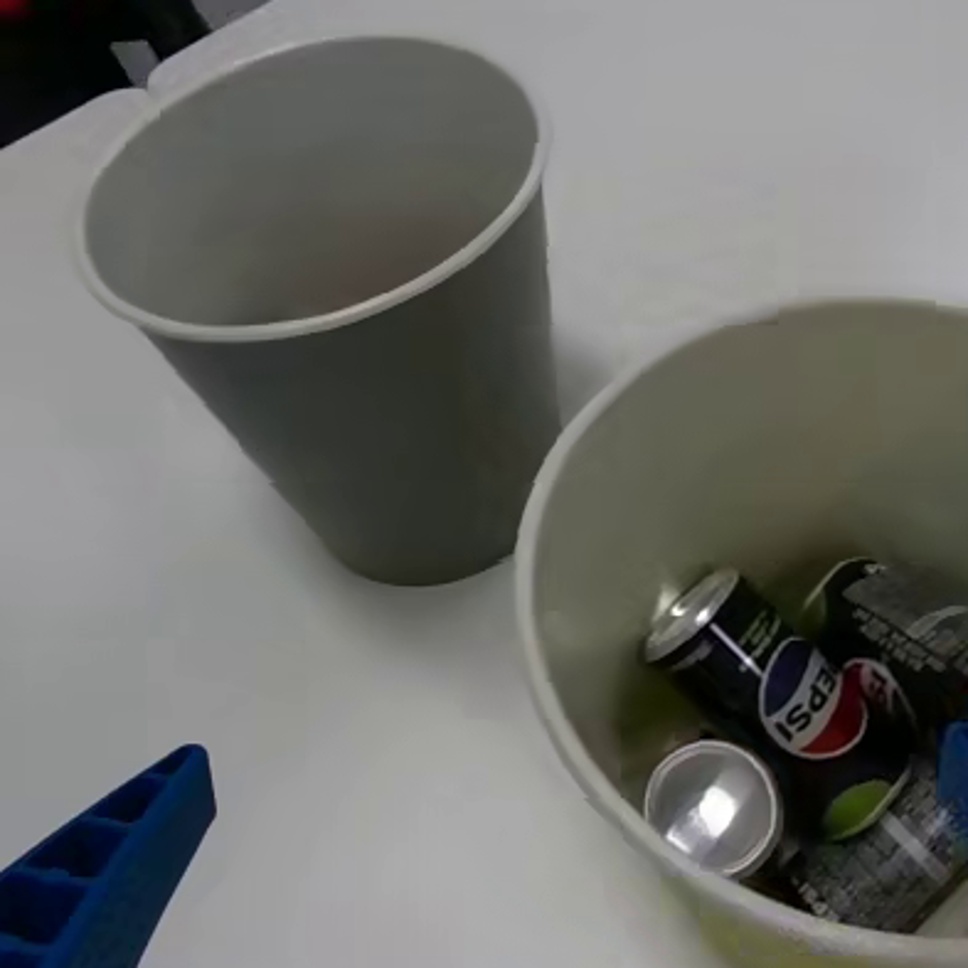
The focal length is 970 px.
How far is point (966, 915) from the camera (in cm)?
36.3
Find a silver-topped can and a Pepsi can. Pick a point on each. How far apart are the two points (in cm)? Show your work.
Silver-topped can: pixel (710, 804), depth ≈ 34.8 cm
Pepsi can: pixel (772, 681), depth ≈ 37.5 cm
Gap across the image ≈ 4.8 cm
Depth gap = 37.5 - 34.8 = 2.7 cm
Straight-line distance = √(gap across the image² + depth gap²) = √(4.8² + 2.7²) = 5.5 cm
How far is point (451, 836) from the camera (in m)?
0.461
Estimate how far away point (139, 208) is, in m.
0.450
